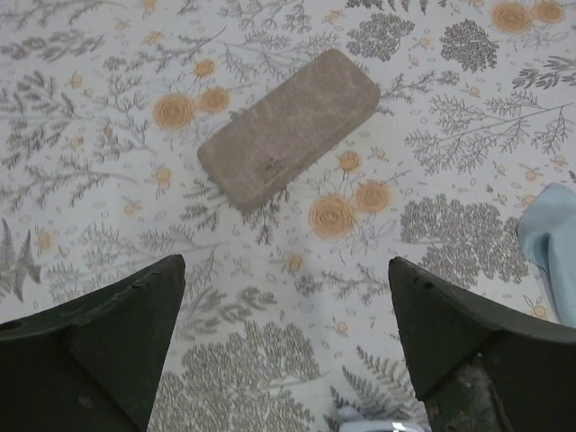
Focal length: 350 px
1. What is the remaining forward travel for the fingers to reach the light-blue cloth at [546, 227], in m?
Approximately 0.11 m
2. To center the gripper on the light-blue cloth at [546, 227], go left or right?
Right
